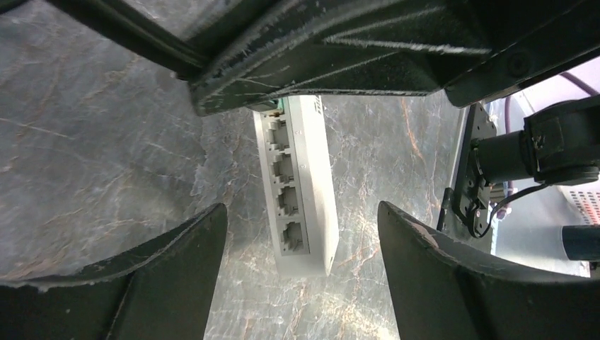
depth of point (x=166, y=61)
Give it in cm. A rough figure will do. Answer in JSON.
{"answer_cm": 6}
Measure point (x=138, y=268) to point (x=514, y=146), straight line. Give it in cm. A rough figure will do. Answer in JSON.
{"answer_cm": 42}
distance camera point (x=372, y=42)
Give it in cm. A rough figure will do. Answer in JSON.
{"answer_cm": 7}
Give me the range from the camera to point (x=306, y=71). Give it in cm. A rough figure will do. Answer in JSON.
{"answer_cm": 8}
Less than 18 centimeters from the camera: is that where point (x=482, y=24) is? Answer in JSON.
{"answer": true}
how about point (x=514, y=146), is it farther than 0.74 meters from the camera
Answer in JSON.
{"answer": false}
